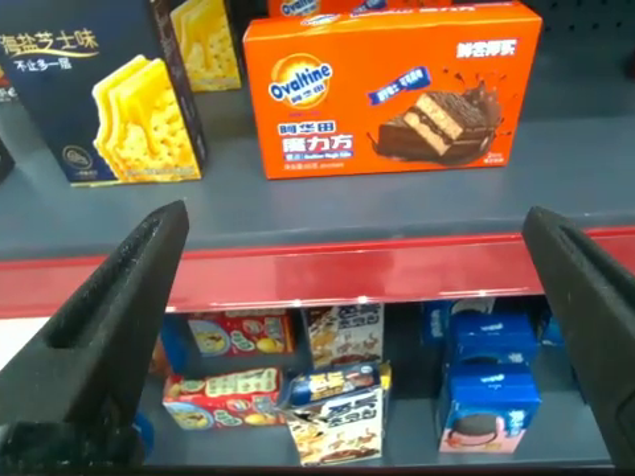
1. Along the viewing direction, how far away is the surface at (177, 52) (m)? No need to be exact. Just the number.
0.29
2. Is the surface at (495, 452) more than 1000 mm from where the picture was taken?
No.
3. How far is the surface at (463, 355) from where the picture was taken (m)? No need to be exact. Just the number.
0.52
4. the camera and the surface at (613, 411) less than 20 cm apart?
Yes.
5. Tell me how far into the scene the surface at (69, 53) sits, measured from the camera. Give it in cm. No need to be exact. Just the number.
26
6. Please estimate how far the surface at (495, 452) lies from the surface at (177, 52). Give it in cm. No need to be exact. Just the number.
56
